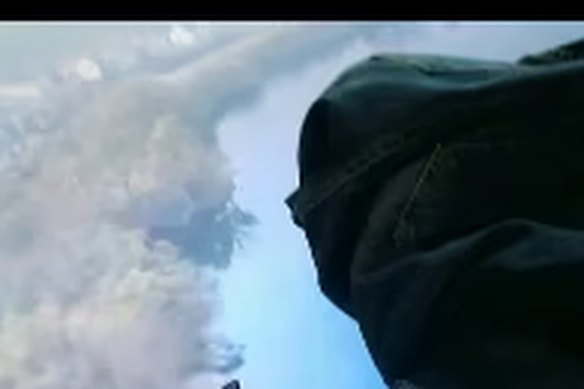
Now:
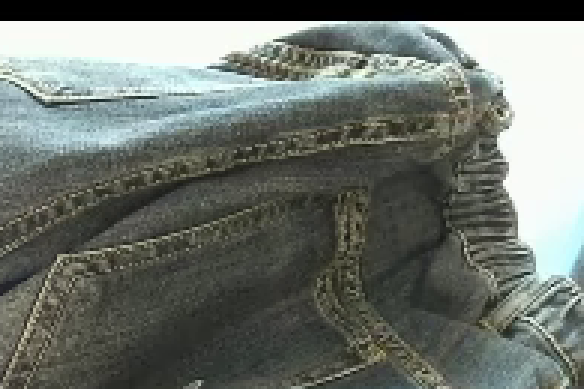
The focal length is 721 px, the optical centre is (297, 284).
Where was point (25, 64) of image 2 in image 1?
[410, 52]
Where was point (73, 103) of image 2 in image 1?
[442, 70]
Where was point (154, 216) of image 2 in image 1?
[491, 130]
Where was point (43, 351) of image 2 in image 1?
[425, 197]
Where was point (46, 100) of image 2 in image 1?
[427, 68]
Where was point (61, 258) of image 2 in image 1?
[439, 146]
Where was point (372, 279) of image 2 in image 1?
out of view
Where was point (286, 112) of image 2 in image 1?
[578, 71]
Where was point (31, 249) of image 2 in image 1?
[421, 142]
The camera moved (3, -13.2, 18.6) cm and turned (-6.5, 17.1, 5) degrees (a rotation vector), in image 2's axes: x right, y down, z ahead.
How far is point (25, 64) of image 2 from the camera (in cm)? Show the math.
Same point in image 1: (410, 52)
Lens distortion: small
Corrected for the turn = (410, 52) rotated by (6.5, -17.1, -5) degrees = (168, -43)
Shift in x = 168 − 25 = 143 px
Pixels from centre = 168 − 297 = -129 px
Depth = (focal length × move right − pixels from centre × move ahead) / shift = (721 × 3 − (-129) × 18.6) / 143 = (2163 − (-2399.4)) / 143 = 4562.4 / 143 = 31.9 cm
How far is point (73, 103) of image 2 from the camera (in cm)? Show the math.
Same point in image 1: (442, 70)
Lens distortion: small
Corrected for the turn = (442, 70) rotated by (6.5, -17.1, -5) degrees = (203, -23)
Shift in x = 203 − 73 = 130 px
Pixels from centre = 203 − 297 = -94 px
Depth = (focal length × move right − pixels from centre × move ahead) / shift = (721 × 3 − (-94) × 18.6) / 130 = (2163 − (-1748.4)) / 130 = 3911.4 / 130 = 30.1 cm
